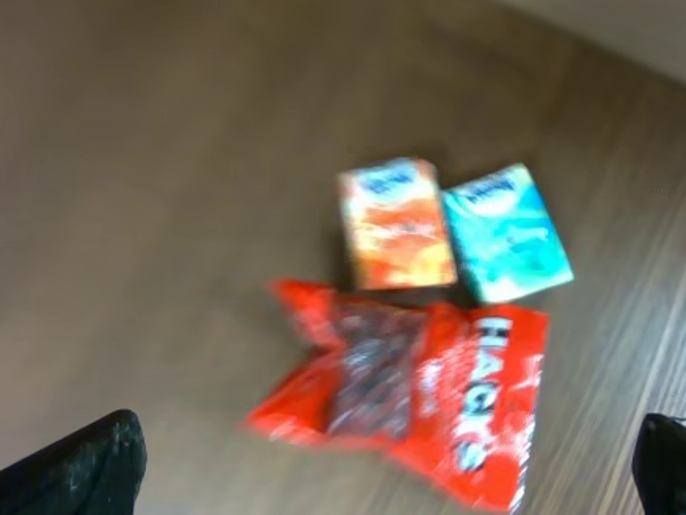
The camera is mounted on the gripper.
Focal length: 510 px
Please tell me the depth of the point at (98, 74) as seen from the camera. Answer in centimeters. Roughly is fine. 33 centimeters
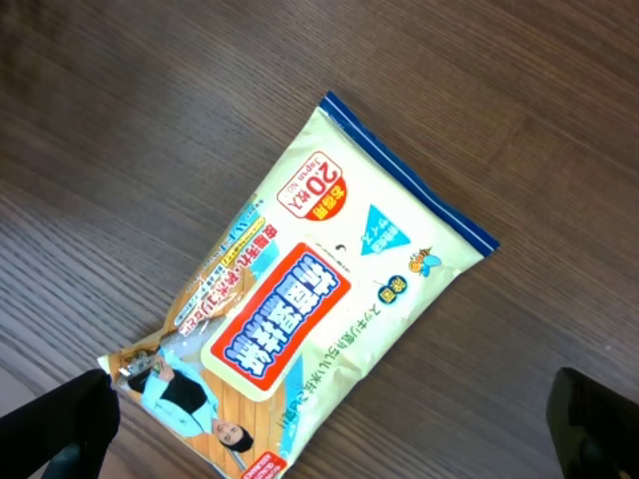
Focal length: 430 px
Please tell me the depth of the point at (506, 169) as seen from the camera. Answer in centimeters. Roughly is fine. 27 centimeters
